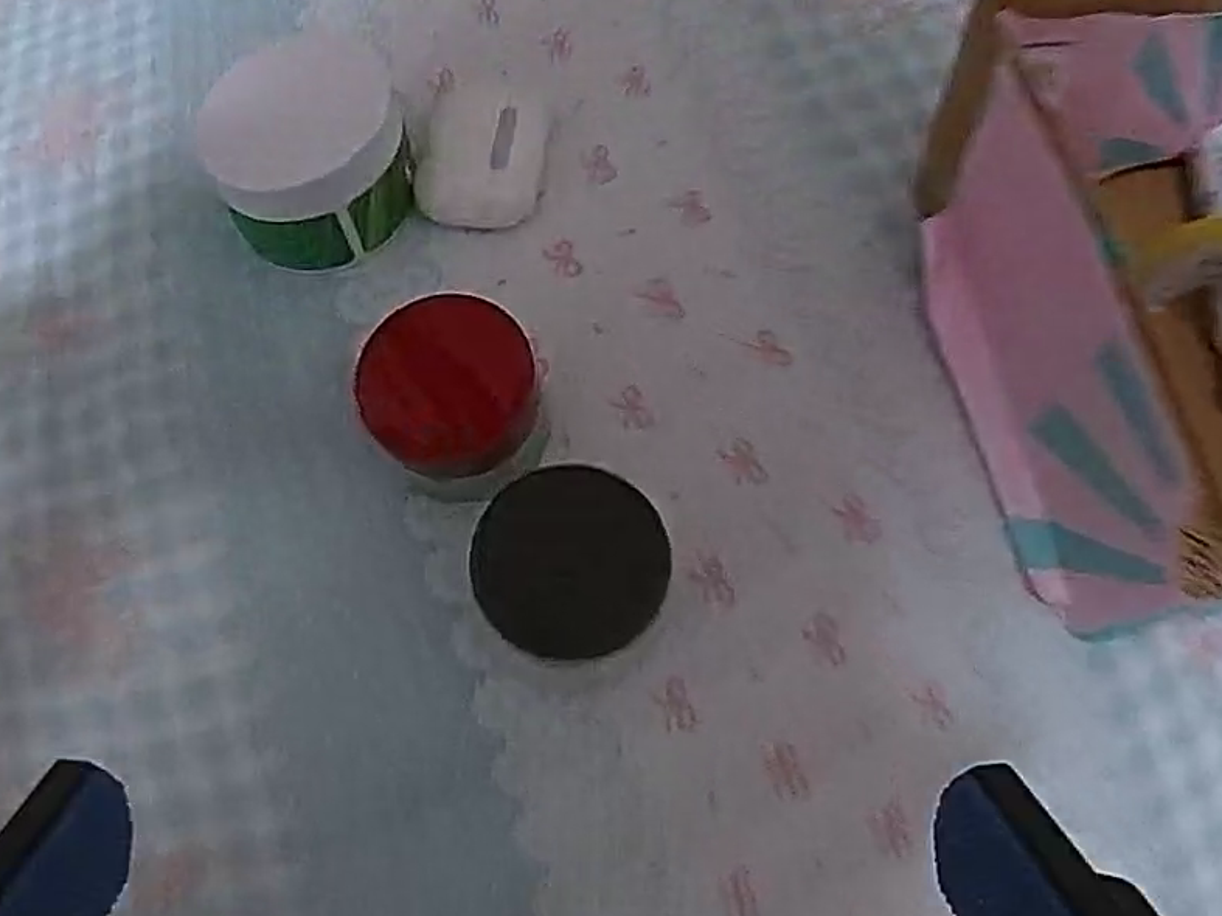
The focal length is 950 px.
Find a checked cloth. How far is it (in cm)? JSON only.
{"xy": [154, 687], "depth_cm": 28.4}
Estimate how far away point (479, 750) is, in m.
0.267
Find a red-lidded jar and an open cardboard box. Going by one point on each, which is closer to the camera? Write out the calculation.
Red-lidded jar: pixel (444, 384), depth ~ 26.8 cm
Open cardboard box: pixel (1070, 360), depth ~ 21.6 cm
Compare the depths: 21.6 < 26.8
Closer to the camera: open cardboard box
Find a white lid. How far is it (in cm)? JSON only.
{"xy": [302, 151], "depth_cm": 28.1}
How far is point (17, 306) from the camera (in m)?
0.334
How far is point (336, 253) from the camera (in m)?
0.315
